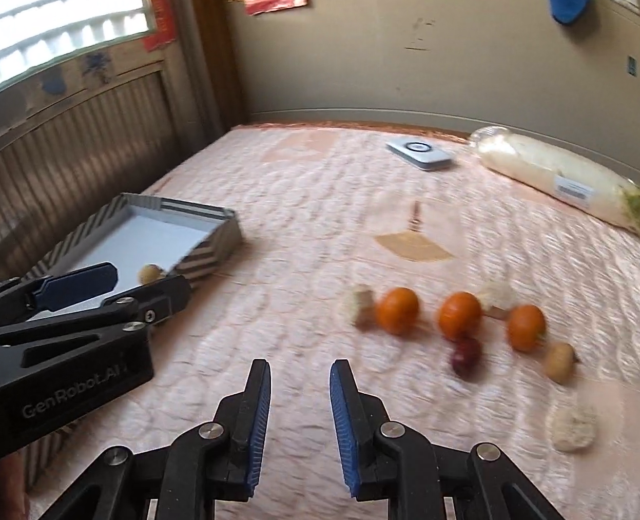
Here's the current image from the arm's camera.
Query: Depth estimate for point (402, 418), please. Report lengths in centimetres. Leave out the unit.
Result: 16.6
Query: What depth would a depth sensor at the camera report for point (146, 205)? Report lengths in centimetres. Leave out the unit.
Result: 36.2
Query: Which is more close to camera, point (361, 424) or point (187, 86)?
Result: point (361, 424)
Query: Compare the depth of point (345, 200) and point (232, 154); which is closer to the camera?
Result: point (345, 200)
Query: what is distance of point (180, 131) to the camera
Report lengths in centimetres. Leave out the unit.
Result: 65.4
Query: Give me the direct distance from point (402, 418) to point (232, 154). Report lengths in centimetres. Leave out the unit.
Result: 49.8
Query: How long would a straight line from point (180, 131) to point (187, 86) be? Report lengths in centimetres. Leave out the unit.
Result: 12.0
